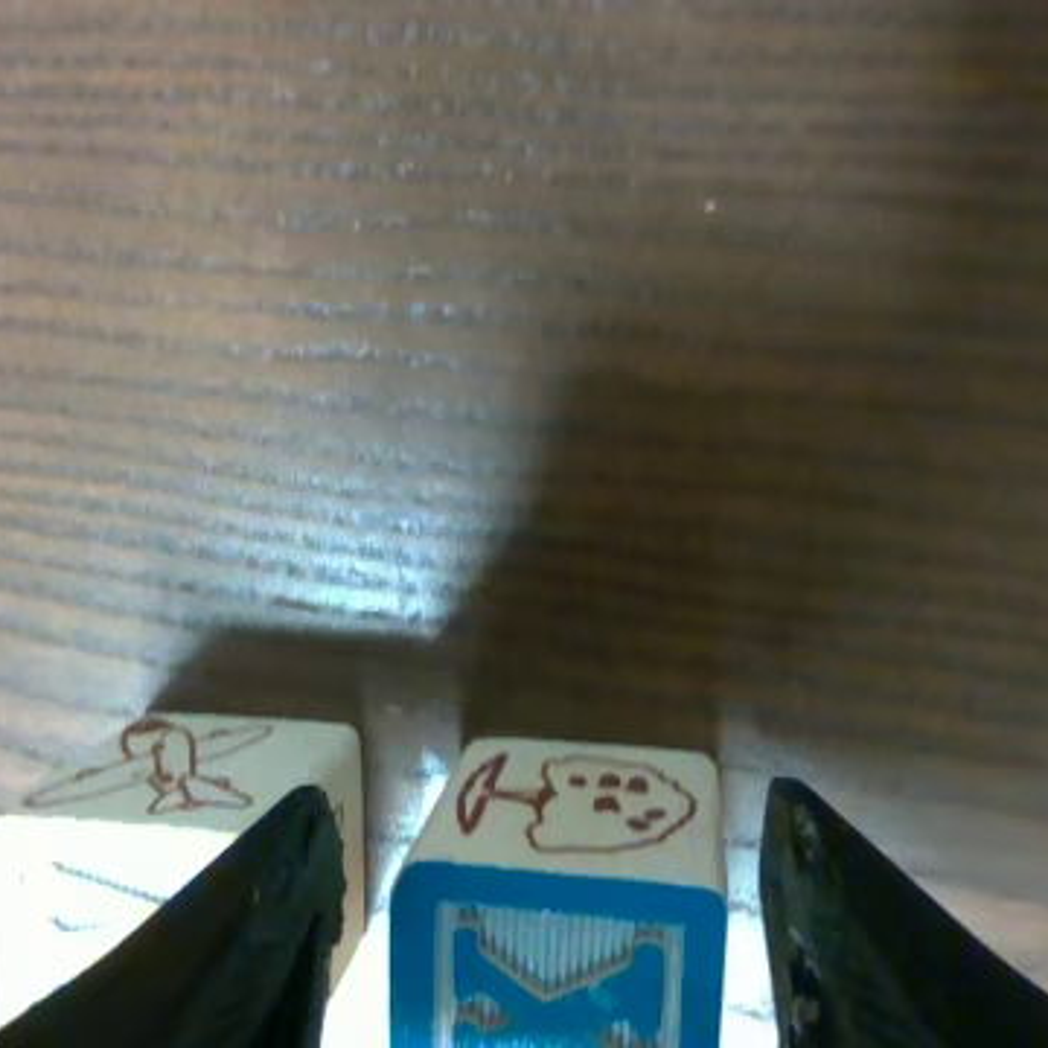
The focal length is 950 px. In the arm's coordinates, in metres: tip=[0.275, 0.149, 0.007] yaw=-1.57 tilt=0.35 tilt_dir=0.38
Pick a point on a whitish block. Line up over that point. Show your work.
Whitish block: at (557, 892)
Going straight down, the gripper lands at: (530, 866)
Gap right in the image ≈ 0.005 m
Gap up in the image ≈ 0.004 m
Image right, in the arm's axes = (cos(yaw), sin(yaw)) = (cos(-1.57), sin(-1.57)) = (0.001, -1.000)
Image up, in the arm's axes = (-sin(yaw), cos(yaw)) = (1.000, 0.001)
Move = gap right · image right + gap up · image up = 0.005 · (0.001, -1.000) + 0.004 · (1.000, 0.001) = (0.004, -0.005) m
New position = tip + move = (0.275, 0.149) + (0.004, -0.005) = (0.279, 0.144) m
Distance to move = √(0.004² + (-0.005)²) = 0.006 m
Already lined up (within 0.02 m)? 0.006 < 0.02, so yes
